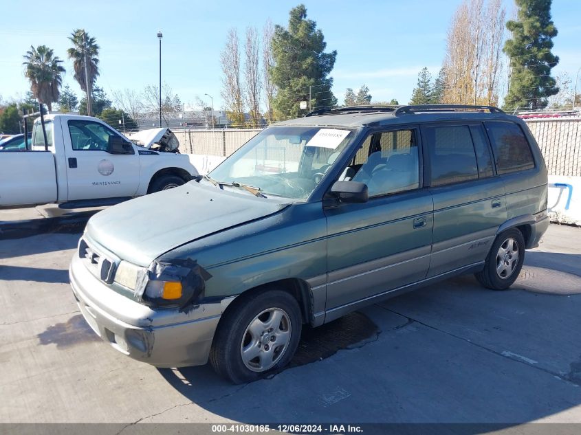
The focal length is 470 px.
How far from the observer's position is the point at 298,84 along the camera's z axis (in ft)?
107

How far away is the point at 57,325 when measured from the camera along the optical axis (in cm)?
454

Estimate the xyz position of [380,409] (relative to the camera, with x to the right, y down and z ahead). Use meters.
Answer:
(0.61, 1.31, 3.19)

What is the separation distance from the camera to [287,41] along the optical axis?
33.0 m

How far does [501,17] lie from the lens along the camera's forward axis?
33.1m

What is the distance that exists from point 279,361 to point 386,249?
1.32 metres

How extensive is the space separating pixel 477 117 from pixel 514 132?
670mm

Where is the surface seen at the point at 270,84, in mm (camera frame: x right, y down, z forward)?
(-1686, -11224, 39812)

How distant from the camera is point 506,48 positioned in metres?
28.8

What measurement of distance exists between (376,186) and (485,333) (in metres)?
1.74

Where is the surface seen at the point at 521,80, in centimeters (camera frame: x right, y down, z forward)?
(1363, -808, 2778)

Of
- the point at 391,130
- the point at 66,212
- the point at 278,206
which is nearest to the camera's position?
the point at 278,206

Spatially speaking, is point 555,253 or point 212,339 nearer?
point 212,339

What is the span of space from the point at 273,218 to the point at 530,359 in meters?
2.46

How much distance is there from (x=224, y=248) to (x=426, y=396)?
1783mm

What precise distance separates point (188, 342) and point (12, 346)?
81.0 inches

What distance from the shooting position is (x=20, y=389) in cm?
343

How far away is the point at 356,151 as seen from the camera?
13.1ft

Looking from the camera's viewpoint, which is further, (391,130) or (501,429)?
(391,130)

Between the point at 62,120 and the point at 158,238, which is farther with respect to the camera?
the point at 62,120

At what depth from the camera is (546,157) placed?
1213 centimetres

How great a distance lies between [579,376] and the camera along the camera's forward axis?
3.65 meters

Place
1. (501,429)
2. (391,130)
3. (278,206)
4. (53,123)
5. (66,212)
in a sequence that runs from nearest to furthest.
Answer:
(501,429), (278,206), (391,130), (53,123), (66,212)
